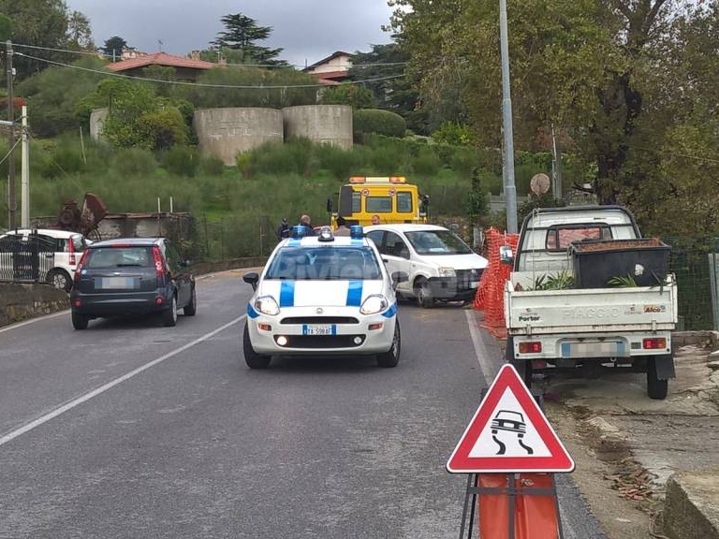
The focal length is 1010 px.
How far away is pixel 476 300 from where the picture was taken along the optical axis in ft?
68.4

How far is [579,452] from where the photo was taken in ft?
27.3

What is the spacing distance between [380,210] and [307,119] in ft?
143

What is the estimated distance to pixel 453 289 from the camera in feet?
67.6

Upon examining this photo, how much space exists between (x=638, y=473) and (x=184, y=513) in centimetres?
338

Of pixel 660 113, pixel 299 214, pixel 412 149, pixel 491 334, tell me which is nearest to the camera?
pixel 491 334

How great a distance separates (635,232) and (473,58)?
1393 centimetres

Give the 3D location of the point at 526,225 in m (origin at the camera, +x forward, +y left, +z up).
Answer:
(13.44, -2.22, 0.58)

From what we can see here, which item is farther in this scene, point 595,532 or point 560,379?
point 560,379

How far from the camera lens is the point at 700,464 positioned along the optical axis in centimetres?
755

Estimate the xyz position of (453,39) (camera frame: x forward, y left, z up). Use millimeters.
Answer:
(26504, -2467, 6027)

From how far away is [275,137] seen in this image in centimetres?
7063

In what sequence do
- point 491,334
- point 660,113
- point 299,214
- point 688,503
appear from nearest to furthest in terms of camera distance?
point 688,503 → point 491,334 → point 660,113 → point 299,214

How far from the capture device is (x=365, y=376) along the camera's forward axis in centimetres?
1196

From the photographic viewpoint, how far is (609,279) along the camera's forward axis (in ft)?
36.4

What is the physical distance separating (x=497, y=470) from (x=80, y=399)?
683 cm

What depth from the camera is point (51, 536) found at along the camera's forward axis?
5.91m

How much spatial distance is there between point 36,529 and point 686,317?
1310 cm

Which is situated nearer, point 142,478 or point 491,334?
point 142,478

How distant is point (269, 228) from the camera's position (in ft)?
143

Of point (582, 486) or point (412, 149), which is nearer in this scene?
point (582, 486)

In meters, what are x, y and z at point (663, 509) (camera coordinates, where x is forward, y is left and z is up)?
(6.25, -1.89, -1.49)

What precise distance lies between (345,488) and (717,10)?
65.2ft
